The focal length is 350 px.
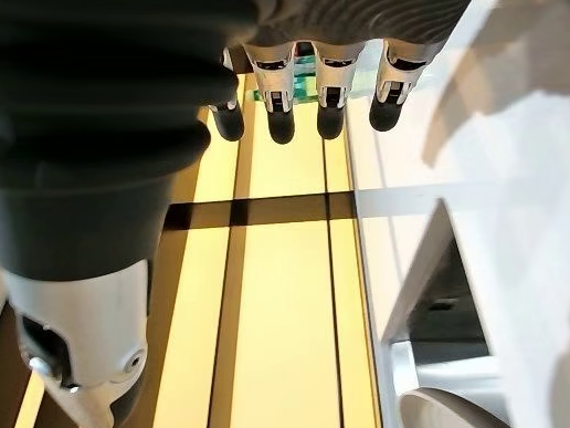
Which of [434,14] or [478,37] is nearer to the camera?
[434,14]

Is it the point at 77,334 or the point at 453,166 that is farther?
the point at 453,166

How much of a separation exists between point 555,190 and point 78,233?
10.1cm

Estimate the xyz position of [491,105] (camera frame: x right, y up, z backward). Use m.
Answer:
(0.065, 0.034, -0.112)

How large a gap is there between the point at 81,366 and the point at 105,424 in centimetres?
2.0

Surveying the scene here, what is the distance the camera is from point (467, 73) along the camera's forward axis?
127 millimetres

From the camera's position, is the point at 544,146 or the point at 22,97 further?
the point at 544,146

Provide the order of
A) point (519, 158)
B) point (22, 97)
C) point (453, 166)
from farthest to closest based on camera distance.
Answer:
point (453, 166) > point (519, 158) > point (22, 97)

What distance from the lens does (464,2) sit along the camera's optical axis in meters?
0.080

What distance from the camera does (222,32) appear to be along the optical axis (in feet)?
0.178

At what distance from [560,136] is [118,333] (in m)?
0.105

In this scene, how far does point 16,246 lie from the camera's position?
5.2cm

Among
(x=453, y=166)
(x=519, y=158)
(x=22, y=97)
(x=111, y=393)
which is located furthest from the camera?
(x=453, y=166)

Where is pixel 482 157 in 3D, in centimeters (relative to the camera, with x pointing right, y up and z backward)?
(6.6, 1.9, -11.9)

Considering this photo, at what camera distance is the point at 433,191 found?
168 mm

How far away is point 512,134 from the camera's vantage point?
0.331 ft

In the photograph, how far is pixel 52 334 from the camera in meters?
0.061

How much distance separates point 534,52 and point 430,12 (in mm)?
33

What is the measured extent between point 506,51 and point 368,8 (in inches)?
2.06

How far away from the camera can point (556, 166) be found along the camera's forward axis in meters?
0.084

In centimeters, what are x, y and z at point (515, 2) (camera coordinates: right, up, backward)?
(6.3, 5.8, -9.9)

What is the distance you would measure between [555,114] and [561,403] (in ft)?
0.226

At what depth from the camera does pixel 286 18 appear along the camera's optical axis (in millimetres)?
72
